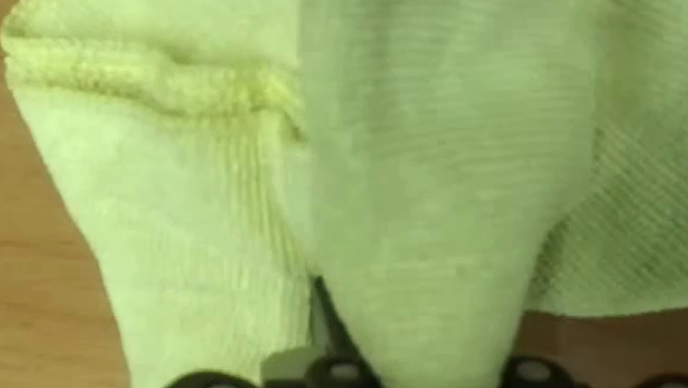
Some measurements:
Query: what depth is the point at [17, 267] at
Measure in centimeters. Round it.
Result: 22 cm.
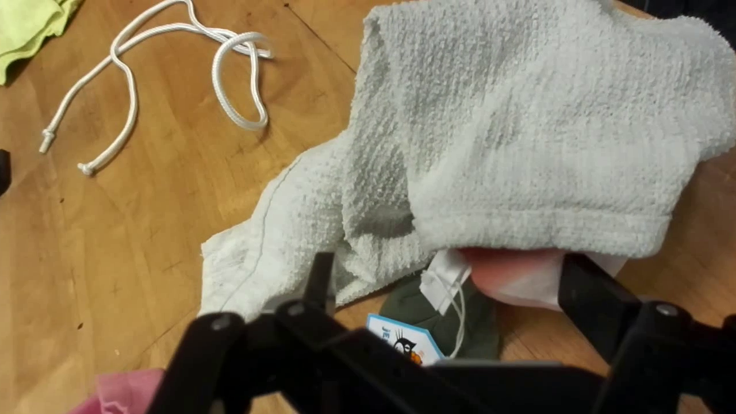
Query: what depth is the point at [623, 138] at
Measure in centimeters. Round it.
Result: 15 cm.
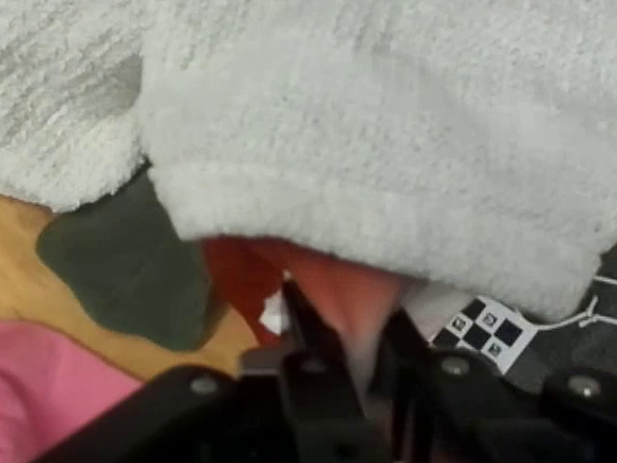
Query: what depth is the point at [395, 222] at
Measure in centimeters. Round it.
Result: 14 cm.
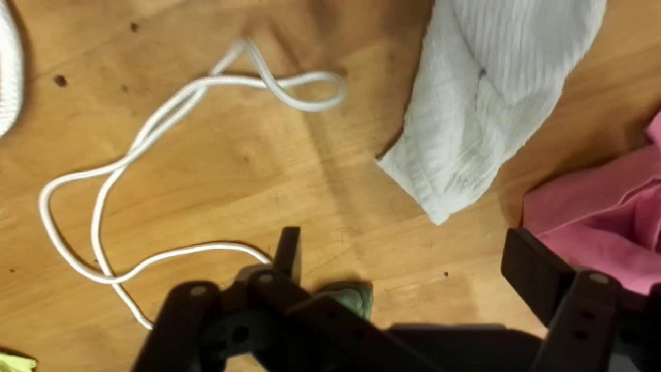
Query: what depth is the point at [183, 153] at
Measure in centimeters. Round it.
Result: 32 cm.
